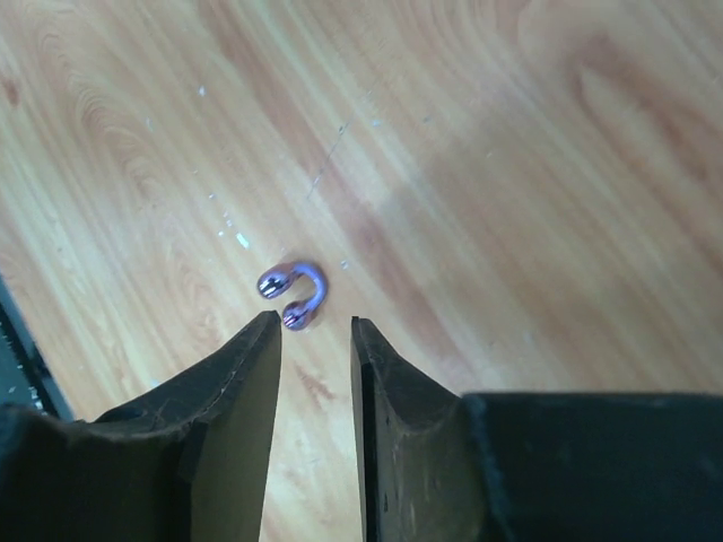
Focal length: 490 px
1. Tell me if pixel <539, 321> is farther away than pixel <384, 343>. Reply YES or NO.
YES
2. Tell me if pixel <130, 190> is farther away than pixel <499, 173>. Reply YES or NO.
YES
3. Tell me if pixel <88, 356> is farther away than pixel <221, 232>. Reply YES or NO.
YES
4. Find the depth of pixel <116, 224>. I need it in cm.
Pixel <116, 224> sits about 26.3cm away.
